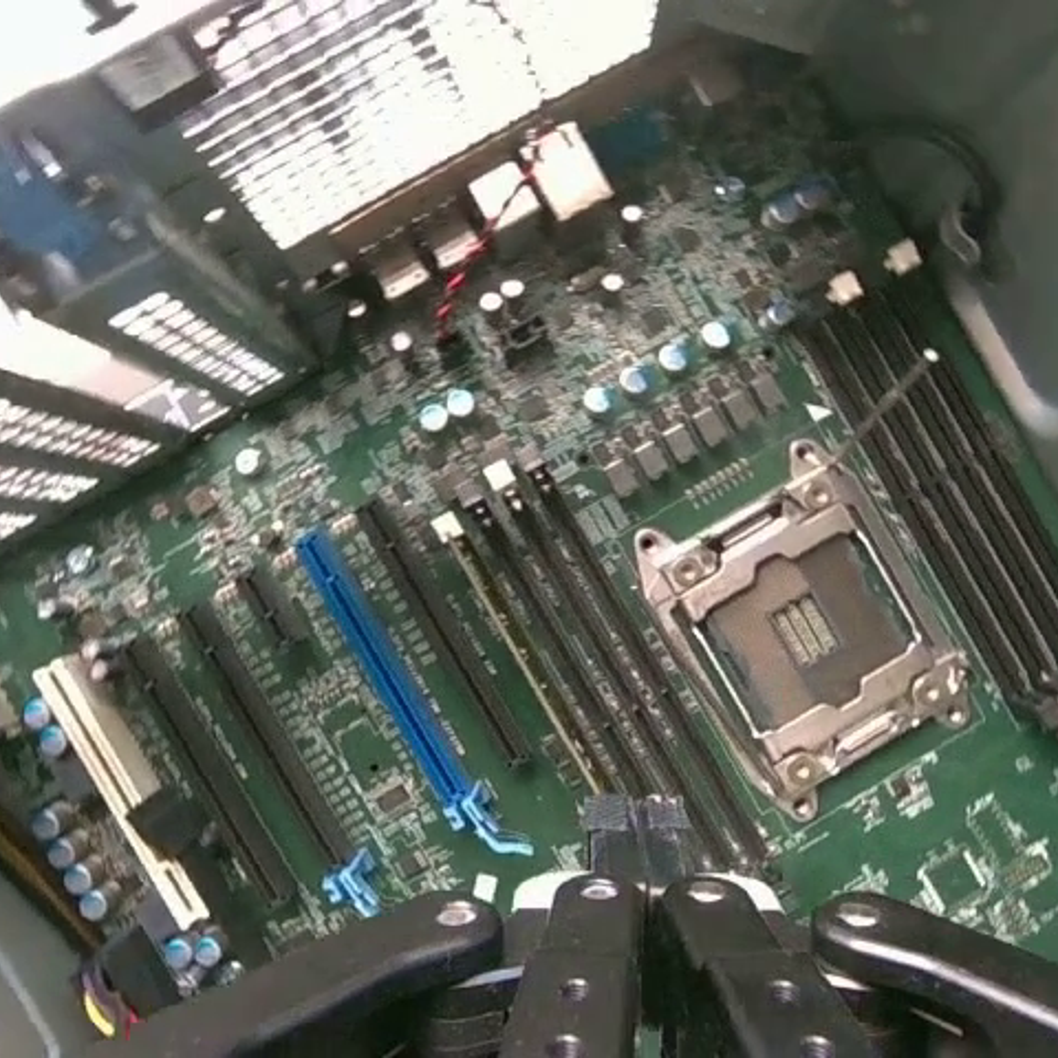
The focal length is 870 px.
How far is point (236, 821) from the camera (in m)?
0.253
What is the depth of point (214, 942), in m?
0.254
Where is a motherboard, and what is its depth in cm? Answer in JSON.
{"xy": [668, 505], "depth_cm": 26.8}
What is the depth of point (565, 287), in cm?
26.8
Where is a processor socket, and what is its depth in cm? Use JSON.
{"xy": [796, 611], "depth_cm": 26.7}
